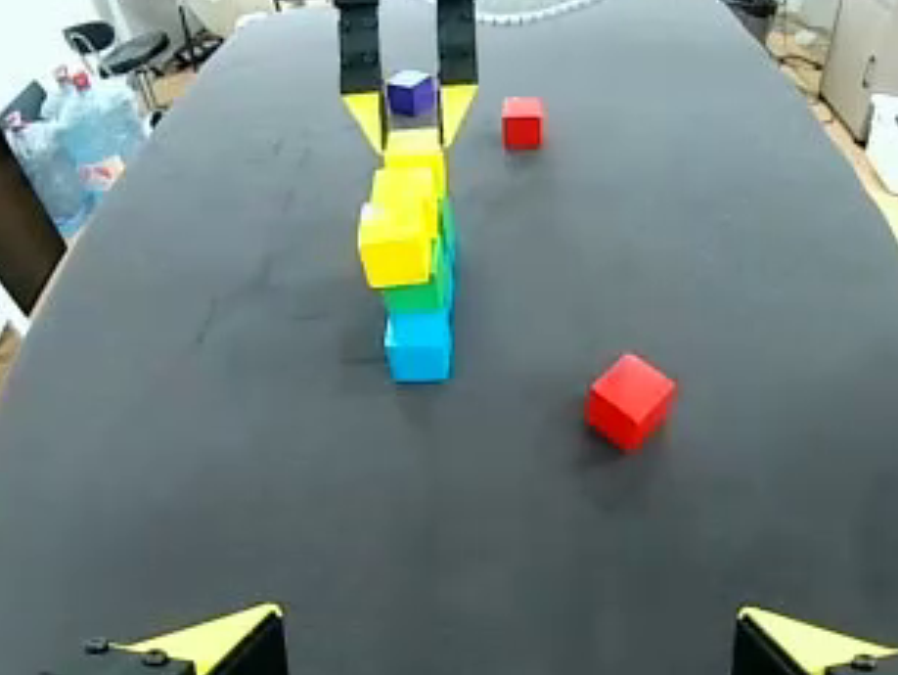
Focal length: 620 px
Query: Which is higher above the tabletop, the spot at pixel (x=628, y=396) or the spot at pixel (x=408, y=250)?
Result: the spot at pixel (x=408, y=250)
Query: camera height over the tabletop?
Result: about 10.6 inches
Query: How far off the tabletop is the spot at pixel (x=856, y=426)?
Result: about 0.0 inches
